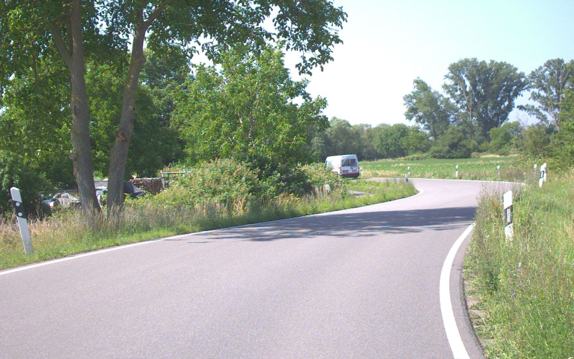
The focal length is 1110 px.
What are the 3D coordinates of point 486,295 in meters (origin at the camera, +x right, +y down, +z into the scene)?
(2.28, 1.32, 12.71)

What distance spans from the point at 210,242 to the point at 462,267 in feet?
20.2

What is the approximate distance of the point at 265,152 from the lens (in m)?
51.1

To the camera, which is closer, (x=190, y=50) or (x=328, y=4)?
(x=328, y=4)

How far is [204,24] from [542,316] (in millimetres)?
25055

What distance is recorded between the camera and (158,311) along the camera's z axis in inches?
433

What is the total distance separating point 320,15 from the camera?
2765cm

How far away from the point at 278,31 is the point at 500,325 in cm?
2104

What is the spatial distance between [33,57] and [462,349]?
63.4ft

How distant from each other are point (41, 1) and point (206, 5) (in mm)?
4210

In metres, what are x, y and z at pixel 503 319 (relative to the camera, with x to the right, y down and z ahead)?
(1.97, 1.26, 10.11)

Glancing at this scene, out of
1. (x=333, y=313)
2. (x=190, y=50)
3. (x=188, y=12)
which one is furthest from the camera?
(x=190, y=50)

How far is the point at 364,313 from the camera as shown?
36.4 ft

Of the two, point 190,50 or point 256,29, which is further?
point 190,50

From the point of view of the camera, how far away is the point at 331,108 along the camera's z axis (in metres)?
53.8

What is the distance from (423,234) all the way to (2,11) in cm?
1196

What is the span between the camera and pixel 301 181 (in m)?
52.9

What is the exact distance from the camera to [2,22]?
2689 centimetres

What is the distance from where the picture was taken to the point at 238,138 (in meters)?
57.2

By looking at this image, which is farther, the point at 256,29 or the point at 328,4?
the point at 256,29

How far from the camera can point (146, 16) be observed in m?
27.7

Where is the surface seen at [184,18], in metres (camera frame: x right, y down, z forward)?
(-2.46, -3.82, 26.66)

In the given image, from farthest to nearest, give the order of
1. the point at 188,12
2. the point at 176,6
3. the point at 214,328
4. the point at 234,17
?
1. the point at 234,17
2. the point at 176,6
3. the point at 188,12
4. the point at 214,328
